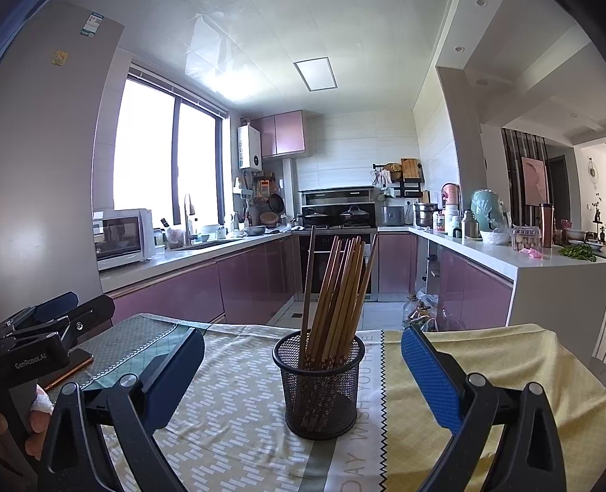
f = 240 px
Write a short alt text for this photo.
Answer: A black mesh holder full of chopsticks stands on a cloth-covered table in a kitchen with purple cabinets.
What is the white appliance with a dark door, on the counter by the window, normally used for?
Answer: Heating food
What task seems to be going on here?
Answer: A gripper seems to be getting ready to handle the chopsticks or the mesh holder they stand in.
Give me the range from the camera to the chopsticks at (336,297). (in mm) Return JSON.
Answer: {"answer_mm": 273}
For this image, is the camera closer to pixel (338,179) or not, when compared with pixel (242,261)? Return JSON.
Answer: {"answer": false}
